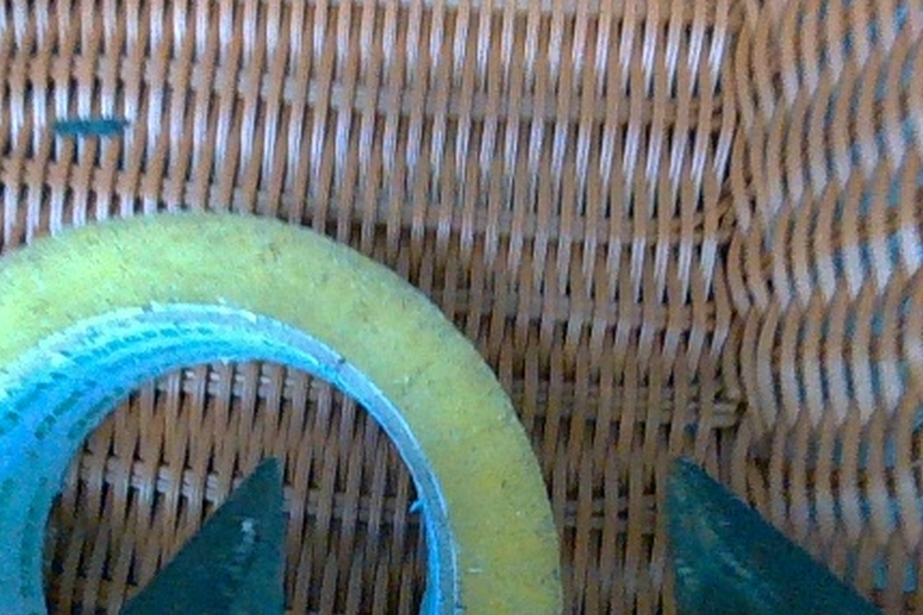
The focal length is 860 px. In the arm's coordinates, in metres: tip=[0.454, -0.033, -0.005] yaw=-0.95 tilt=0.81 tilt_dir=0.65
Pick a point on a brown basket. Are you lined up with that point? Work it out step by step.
Brown basket: at (676, 61)
Spot straight below the gripper: (448, 487)
Gap right in the image ≈ 0.052 m
Gap up in the image ≈ 0.094 m
Image right, in the arm's axes = (cos(yaw), sin(yaw)) = (cos(-0.95), sin(-0.95)) = (0.582, -0.813)
Image up, in the arm's axes = (-sin(yaw), cos(yaw)) = (0.813, 0.582)
Move = gap right * image right + gap up * image up = 0.052 * (0.582, -0.813) + 0.094 * (0.813, 0.582) = (0.107, 0.012) m
Goal = tip + move = (0.454, -0.033) + (0.107, 0.012) = (0.561, -0.021) m
Length of the move = sqrt(0.107^2 + 0.012^2) = 0.108 m
Lined up (within 0.02 m)? 0.108 >= 0.02, so no
